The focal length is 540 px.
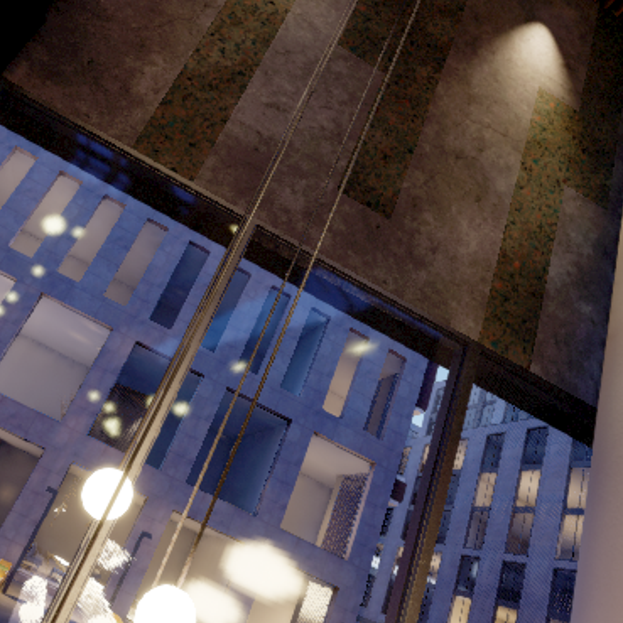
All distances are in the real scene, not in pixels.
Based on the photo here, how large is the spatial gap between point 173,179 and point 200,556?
931 inches

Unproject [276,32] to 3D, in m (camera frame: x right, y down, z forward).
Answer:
(-0.33, -2.37, 4.63)

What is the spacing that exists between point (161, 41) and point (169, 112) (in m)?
0.65

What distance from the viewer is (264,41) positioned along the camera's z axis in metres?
4.55

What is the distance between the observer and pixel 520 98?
5676mm

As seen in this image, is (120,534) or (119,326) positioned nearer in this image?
(119,326)

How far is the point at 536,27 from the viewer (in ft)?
20.2

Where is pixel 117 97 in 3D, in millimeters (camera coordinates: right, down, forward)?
(-1430, -1566, 3788)

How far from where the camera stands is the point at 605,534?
3224mm

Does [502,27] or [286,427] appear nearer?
[502,27]

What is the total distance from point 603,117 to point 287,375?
2060cm

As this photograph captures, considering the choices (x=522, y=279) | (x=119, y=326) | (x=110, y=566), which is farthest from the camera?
(x=110, y=566)

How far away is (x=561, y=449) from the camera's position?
3822cm

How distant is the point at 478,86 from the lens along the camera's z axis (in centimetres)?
547

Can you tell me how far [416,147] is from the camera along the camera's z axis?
4872mm

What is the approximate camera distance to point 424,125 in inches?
197

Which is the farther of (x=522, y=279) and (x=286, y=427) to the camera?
(x=286, y=427)

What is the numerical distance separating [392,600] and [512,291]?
2.60 metres

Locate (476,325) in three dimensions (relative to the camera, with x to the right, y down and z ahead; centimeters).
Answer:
(126, 11, 451)

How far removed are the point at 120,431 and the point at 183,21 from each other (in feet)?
82.3

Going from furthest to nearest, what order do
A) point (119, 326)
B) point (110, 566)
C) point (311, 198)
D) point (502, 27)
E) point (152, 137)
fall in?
point (110, 566)
point (119, 326)
point (502, 27)
point (311, 198)
point (152, 137)

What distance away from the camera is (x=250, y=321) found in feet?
73.7

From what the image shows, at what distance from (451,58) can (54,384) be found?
25.4 metres
